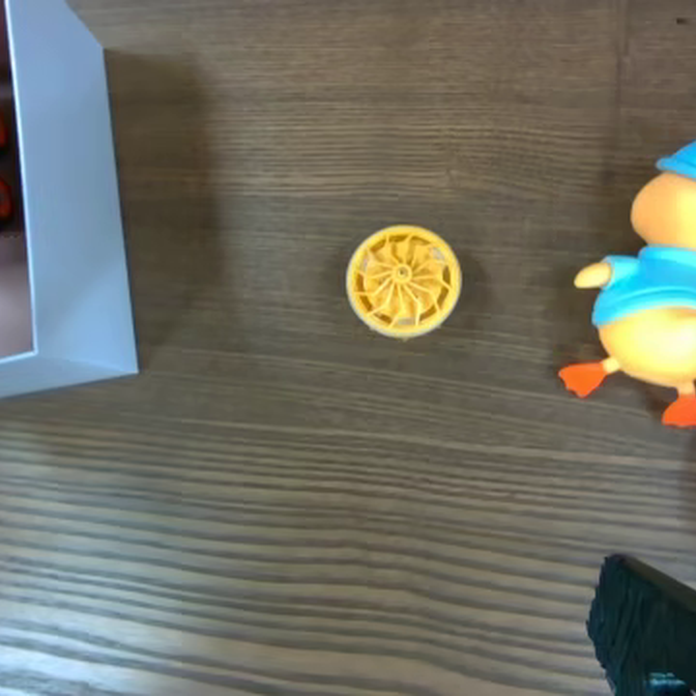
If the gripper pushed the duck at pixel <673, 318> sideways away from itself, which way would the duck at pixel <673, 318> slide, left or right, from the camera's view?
right
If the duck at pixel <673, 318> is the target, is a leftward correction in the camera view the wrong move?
yes
